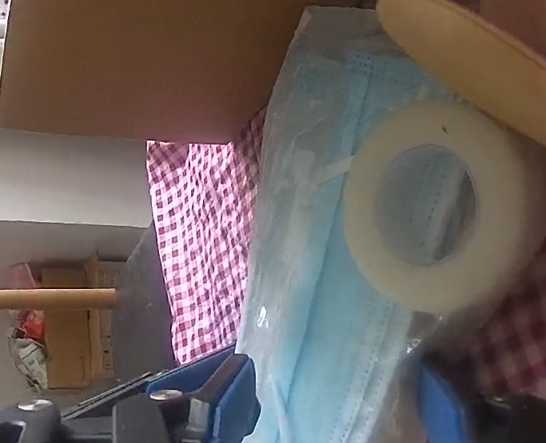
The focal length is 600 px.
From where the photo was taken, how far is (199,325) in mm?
346

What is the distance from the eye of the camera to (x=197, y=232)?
1.171 ft

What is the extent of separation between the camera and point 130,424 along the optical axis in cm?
9.0

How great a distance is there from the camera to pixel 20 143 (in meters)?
1.28

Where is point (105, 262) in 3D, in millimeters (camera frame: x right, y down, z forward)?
(-441, 104, 1522)

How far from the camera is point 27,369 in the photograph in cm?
144.6

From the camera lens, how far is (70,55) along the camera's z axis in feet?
0.75

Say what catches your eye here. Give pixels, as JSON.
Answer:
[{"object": "white tape roll", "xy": [433, 204]}]

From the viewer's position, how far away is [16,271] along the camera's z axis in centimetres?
149.5

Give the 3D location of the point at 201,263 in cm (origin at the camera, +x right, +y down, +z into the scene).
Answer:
(-4.2, 2.4, 34.9)

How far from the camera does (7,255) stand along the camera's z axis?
142.0 cm
